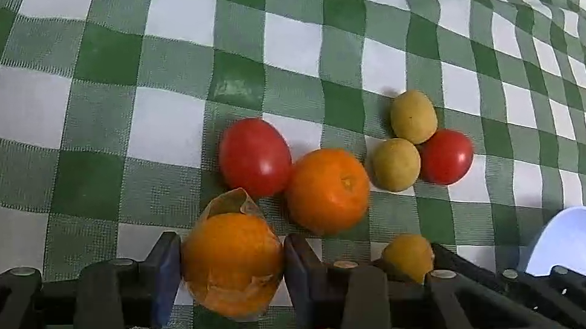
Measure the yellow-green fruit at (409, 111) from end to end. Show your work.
Actual span ≈ 2.8 cm
Edge pixels: (401, 94), (425, 141)
Span in the image = √((425 − 401)² + (141 − 94)²) = 53 px
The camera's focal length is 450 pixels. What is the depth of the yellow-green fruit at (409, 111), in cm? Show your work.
Distance = focal length × actual span / span in the image = 450 × 2.8 / 53 = 23.8 cm
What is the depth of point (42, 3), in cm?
18.7
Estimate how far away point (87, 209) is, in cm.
16.9
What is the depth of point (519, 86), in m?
0.286
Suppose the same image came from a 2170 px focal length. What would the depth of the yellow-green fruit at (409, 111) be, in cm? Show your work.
Distance = focal length × actual span / span in the image = 2170 × 2.8 / 53 = 114.6 cm
